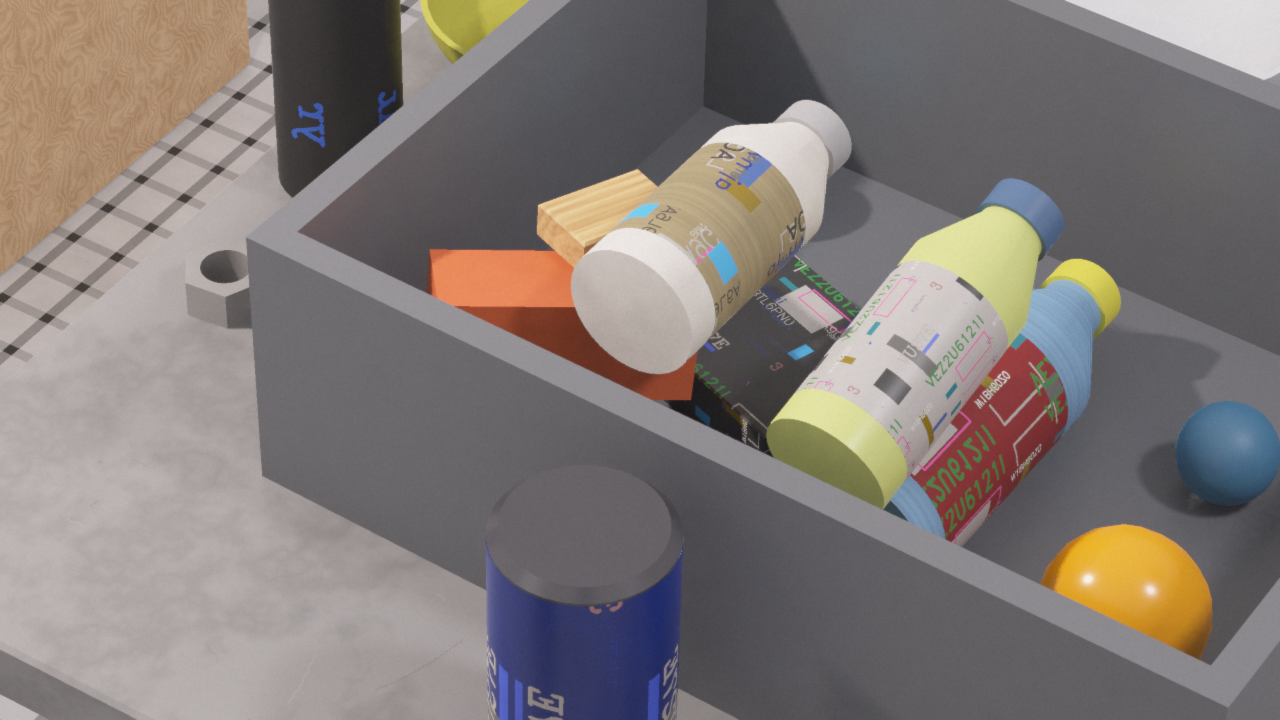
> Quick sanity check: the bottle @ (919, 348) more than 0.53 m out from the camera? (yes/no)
Yes
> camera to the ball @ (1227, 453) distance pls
Approximately 1.4 m.
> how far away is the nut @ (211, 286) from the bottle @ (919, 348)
It comes to 0.3 m.
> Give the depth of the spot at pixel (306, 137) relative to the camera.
1.5 m, roughly.
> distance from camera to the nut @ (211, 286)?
It's roughly 1.5 m from the lens.
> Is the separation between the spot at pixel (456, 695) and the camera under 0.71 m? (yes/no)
No
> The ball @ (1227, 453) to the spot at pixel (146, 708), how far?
It's about 0.4 m.
